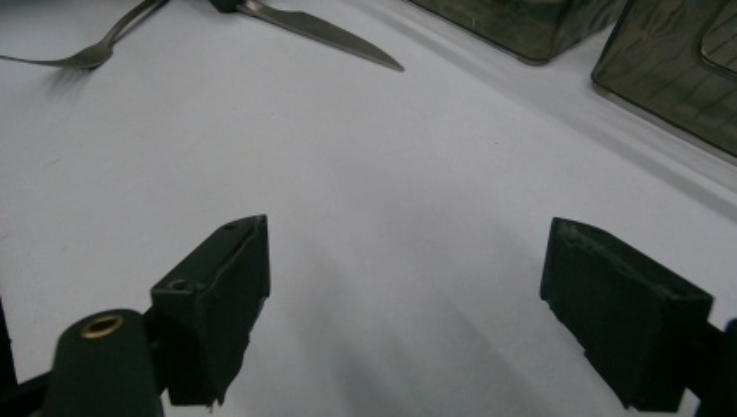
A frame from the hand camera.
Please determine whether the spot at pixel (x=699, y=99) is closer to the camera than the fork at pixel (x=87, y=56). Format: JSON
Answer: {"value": true}
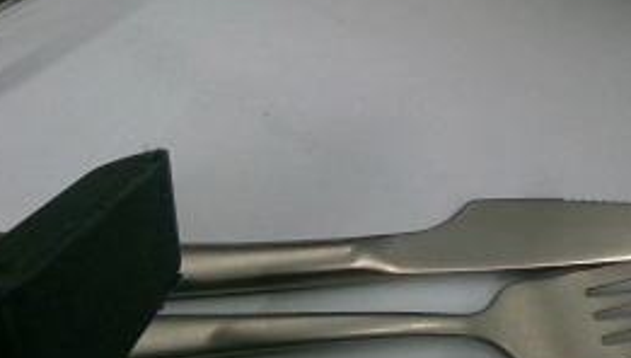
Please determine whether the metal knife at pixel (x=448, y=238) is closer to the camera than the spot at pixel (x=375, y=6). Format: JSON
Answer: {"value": true}
